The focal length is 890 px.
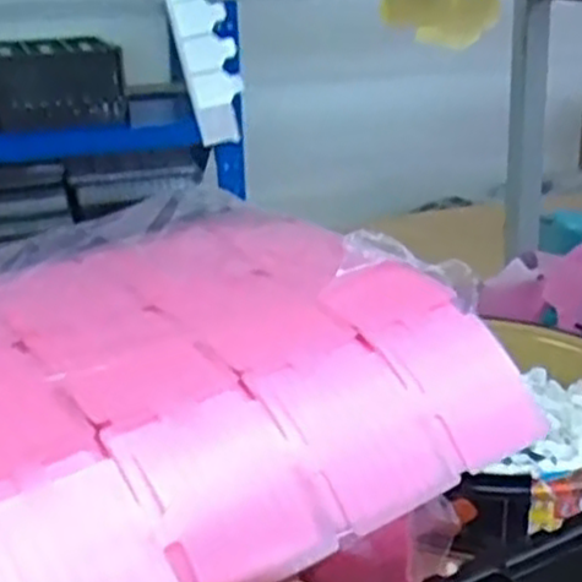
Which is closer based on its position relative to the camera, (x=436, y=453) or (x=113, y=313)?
(x=436, y=453)

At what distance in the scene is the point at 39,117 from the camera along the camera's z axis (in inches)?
88.38

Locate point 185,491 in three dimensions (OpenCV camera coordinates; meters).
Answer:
(-0.050, 0.095, 0.430)

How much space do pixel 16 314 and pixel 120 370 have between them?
10.2cm

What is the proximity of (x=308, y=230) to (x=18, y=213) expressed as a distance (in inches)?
72.50

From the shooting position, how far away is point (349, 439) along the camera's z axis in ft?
1.552

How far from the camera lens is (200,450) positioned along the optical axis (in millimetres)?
447

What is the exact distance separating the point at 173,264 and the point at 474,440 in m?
0.242

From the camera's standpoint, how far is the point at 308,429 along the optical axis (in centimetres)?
46.8

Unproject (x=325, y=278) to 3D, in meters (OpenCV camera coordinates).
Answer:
(0.022, -0.008, 0.565)

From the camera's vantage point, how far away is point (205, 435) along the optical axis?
0.454 m

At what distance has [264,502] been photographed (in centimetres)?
43.7

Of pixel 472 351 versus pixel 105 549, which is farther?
pixel 472 351

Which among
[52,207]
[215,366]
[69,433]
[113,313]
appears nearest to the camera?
[69,433]

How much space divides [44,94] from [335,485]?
1.956 metres

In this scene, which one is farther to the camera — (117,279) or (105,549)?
(117,279)

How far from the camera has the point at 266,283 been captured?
58.0 centimetres

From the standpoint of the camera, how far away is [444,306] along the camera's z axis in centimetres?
55.7

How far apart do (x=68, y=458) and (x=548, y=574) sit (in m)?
0.297

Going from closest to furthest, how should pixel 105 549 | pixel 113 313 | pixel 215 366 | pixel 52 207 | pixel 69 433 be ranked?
pixel 105 549
pixel 69 433
pixel 215 366
pixel 113 313
pixel 52 207

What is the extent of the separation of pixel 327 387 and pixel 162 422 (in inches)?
3.62

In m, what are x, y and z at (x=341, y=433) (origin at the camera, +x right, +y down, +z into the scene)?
(0.027, 0.075, 0.472)

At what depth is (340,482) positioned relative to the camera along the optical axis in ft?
1.495
